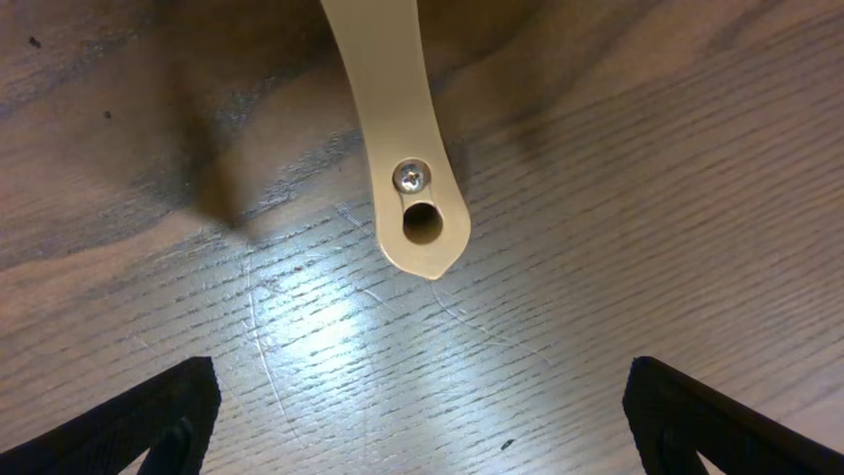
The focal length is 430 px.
### If the gripper moves 5 centimeters in the direction it points, is it still short of the beige tool handle, or not? (yes/no)
no

### Please report the up or down distance, in the wrist camera image, between the gripper's pointing line and the beige tool handle. I need it in centimeters. Reply in plain English.
That's 2.6 centimeters up, gripper frame.

